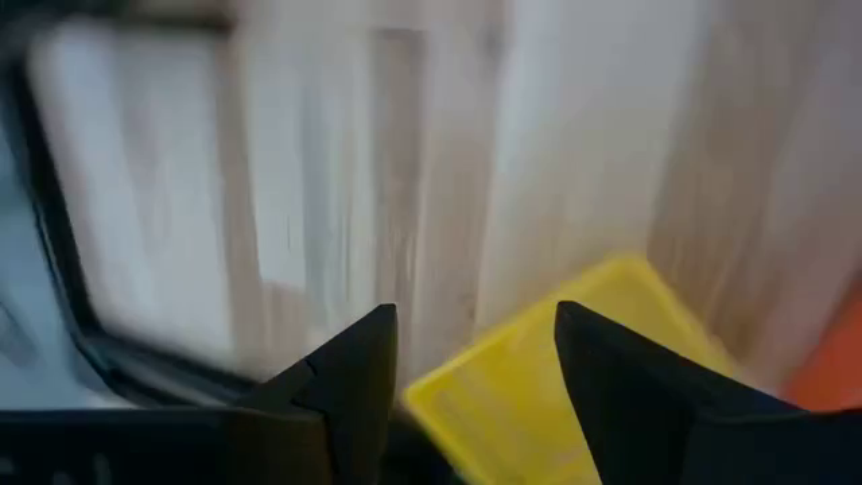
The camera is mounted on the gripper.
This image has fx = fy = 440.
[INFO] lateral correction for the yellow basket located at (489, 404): right
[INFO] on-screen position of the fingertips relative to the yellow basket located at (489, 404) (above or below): above
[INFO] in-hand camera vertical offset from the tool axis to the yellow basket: down: 0.142 m
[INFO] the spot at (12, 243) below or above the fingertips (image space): above
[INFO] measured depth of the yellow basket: 0.290 m
